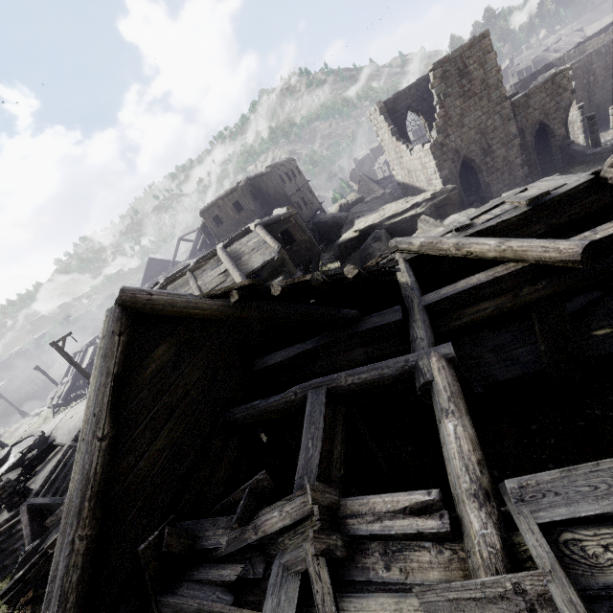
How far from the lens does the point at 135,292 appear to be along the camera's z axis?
17.5 feet

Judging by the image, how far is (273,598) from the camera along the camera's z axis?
3139mm

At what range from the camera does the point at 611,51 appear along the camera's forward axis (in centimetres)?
2852

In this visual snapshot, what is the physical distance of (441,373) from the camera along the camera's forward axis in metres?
4.29

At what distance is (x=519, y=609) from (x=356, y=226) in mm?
20601

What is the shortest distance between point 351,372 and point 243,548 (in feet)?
9.49

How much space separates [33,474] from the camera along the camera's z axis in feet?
50.8

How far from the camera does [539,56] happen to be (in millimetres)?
64312

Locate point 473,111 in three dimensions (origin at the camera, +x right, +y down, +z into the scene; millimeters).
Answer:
(10676, -12450, 19578)

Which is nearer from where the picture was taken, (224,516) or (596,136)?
(224,516)

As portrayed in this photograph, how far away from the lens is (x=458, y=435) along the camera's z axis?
343cm

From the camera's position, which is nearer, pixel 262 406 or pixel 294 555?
pixel 294 555

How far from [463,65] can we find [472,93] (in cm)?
167

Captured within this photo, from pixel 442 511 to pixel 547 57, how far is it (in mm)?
93975

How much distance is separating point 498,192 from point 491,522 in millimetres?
24365

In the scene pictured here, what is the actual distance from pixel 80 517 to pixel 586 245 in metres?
7.84

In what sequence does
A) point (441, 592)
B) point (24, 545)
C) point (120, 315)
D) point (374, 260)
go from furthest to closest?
point (24, 545)
point (374, 260)
point (120, 315)
point (441, 592)

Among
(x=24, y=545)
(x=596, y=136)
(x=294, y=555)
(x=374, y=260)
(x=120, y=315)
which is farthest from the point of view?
(x=596, y=136)

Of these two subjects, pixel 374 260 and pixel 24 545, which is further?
pixel 24 545

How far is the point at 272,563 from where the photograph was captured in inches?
139

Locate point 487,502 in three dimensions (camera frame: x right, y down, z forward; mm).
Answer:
(1650, 1790, 2801)

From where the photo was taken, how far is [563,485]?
2.61 metres

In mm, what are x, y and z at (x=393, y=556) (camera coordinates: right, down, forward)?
(843, 2436, 2980)
